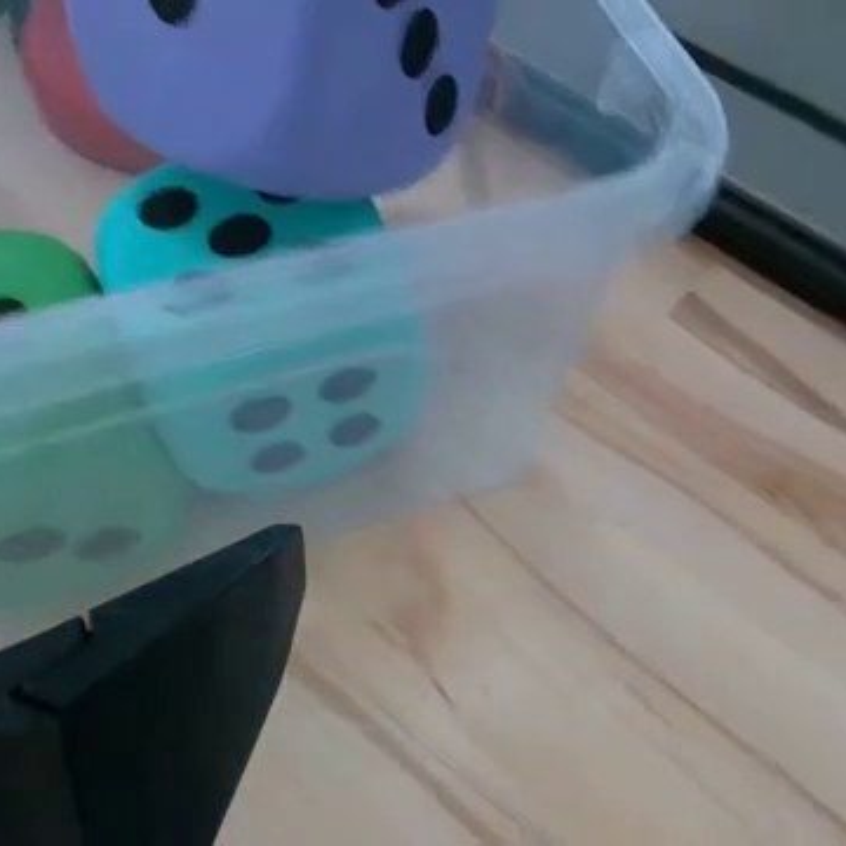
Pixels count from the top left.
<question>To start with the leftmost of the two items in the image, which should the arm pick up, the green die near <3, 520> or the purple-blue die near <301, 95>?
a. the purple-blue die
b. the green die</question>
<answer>b</answer>
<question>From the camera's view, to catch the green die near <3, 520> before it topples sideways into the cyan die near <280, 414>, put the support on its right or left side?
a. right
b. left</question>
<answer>a</answer>
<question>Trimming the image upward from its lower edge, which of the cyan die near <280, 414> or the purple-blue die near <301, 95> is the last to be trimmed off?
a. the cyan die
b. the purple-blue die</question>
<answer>b</answer>
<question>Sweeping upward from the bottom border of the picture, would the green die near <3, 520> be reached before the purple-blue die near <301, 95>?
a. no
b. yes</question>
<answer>b</answer>
